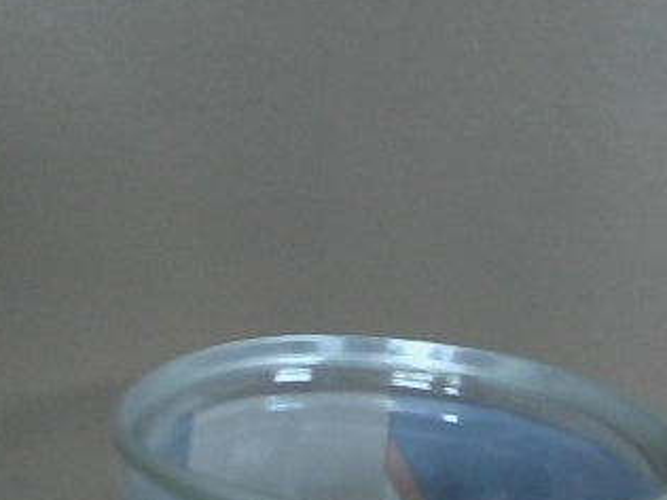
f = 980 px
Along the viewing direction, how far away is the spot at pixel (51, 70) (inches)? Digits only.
7.4

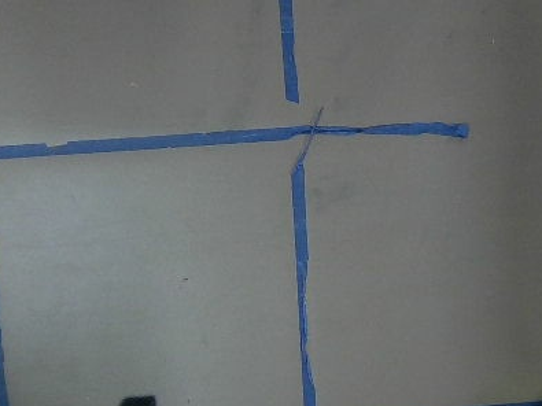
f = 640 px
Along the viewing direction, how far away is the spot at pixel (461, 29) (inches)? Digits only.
18.8

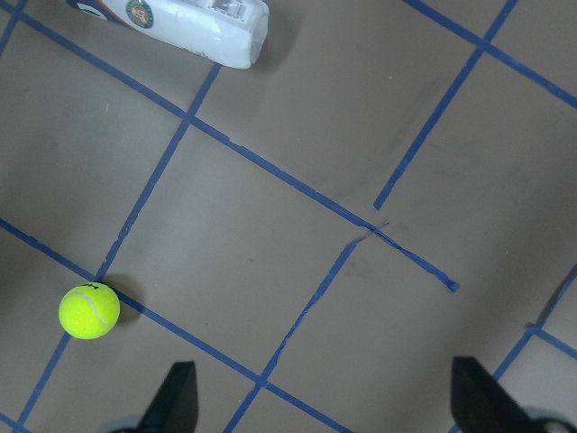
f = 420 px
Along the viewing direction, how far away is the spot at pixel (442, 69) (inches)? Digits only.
18.4

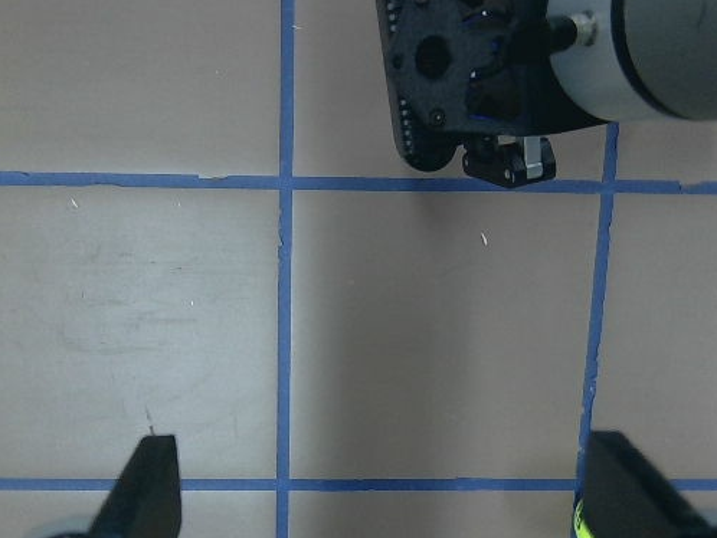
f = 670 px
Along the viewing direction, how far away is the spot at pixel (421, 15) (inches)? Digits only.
11.3

